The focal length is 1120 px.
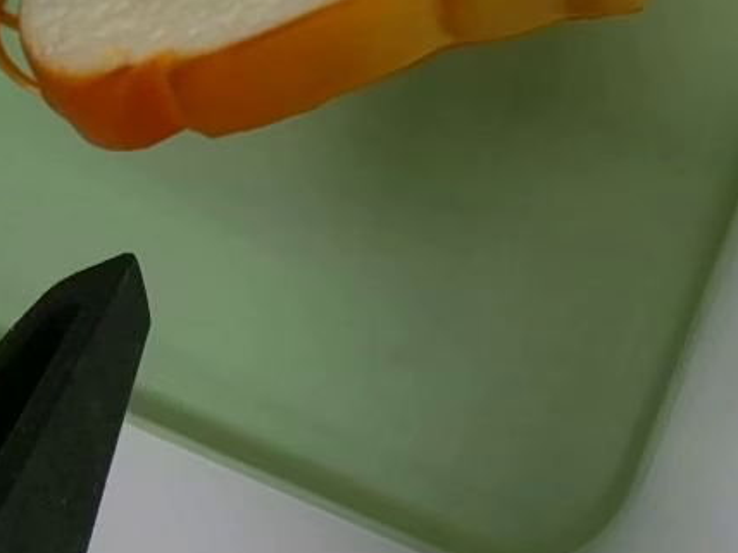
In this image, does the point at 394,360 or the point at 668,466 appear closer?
the point at 668,466

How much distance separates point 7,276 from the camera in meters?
0.328

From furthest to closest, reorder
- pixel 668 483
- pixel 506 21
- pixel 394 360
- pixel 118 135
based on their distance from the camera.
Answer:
1. pixel 394 360
2. pixel 668 483
3. pixel 118 135
4. pixel 506 21

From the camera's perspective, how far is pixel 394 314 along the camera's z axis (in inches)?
11.47

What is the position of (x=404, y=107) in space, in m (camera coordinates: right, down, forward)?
(0.010, -0.044, 0.297)

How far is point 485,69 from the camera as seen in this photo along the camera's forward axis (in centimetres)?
29.1

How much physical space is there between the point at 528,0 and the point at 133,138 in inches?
3.48

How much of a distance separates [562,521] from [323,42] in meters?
0.131

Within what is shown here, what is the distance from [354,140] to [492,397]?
0.253 feet

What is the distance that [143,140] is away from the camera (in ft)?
0.796

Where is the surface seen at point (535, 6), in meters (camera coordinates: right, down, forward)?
(0.032, -0.051, 0.211)

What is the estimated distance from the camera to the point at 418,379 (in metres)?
0.288

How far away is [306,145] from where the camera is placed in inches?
11.97

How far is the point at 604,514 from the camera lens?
0.269 m

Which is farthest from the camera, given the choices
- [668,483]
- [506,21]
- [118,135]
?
[668,483]

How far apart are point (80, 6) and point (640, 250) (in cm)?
14.0

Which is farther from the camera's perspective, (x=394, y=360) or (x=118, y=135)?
(x=394, y=360)

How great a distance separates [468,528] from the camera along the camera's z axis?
27.9cm

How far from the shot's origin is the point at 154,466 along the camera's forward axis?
309 millimetres

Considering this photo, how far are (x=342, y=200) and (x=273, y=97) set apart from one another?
7.4cm

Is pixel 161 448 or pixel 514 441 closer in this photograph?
pixel 514 441

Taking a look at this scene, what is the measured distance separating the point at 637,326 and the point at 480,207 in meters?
0.050

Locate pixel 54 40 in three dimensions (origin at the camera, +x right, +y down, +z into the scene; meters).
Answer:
(-0.065, -0.049, 0.244)
